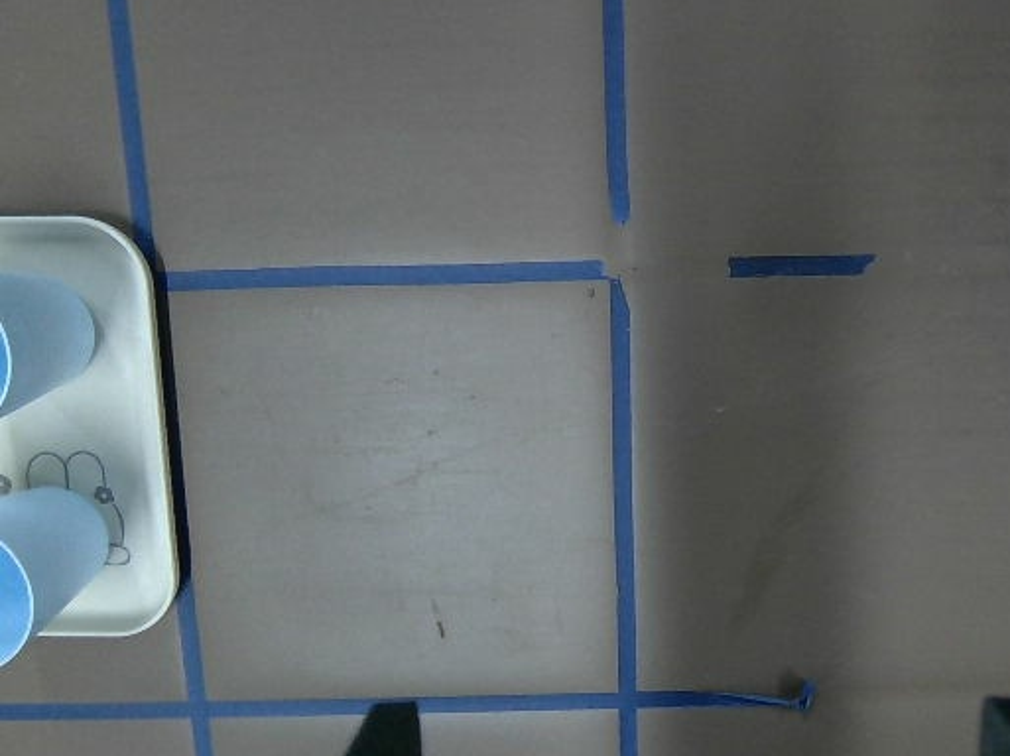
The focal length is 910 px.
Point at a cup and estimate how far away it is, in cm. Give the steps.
Position in the image: (46, 319)
Edge pixels: (48, 278), (48, 390)
Apparent span = 390 - 278 = 112 px
True span: about 5.7 cm
Distance from the camera = focal length * true span / apparent span = 910 * 5.7 / 112 = 46.3 cm
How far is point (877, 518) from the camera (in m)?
0.492
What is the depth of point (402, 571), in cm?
49.7
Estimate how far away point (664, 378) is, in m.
0.477
